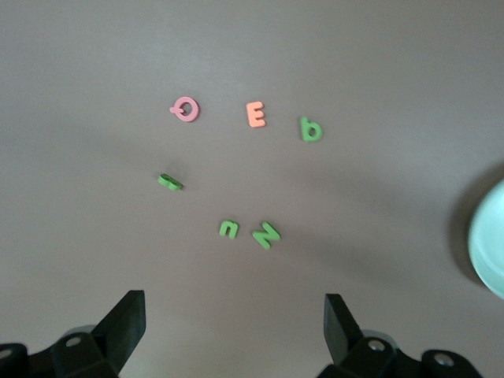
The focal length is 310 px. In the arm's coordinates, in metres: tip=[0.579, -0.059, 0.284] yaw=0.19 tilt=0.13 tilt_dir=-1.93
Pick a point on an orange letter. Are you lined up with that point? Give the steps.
Orange letter: pixel (256, 121)
Spot straight below the gripper: (260, 197)
Gap right in the image: about -0.003 m
Gap up in the image: about 0.105 m
Image right, in the arm's axes = (cos(yaw), sin(yaw)) = (cos(0.19), sin(0.19)) = (0.982, 0.189)
Image up, in the arm's axes = (-sin(yaw), cos(yaw)) = (-0.189, 0.982)
Move = gap right * image right + gap up * image up = -0.003 * (0.982, 0.189) + 0.105 * (-0.189, 0.982) = (-0.023, 0.103) m
Goal = tip + move = (0.579, -0.059) + (-0.023, 0.103) = (0.556, 0.044) m
Length of the move = sqrt((-0.023)^2 + 0.103^2) = 0.106 m
Lined up (within 0.02 m)? 0.106 >= 0.02, so no
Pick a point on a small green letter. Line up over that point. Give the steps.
Small green letter: pixel (312, 133)
Spot straight below the gripper: (260, 197)
Gap right in the image: about 0.072 m
Gap up in the image: about 0.089 m
Image right, in the arm's axes = (cos(yaw), sin(yaw)) = (cos(0.19), sin(0.19)) = (0.982, 0.189)
Image up, in the arm's axes = (-sin(yaw), cos(yaw)) = (-0.189, 0.982)
Move = gap right * image right + gap up * image up = 0.072 * (0.982, 0.189) + 0.089 * (-0.189, 0.982) = (0.054, 0.101) m
Goal = tip + move = (0.579, -0.059) + (0.054, 0.101) = (0.633, 0.042) m
Length of the move = sqrt(0.054^2 + 0.101^2) = 0.115 m
Lined up before the move (within 0.02 m)? 0.115 >= 0.02, so no
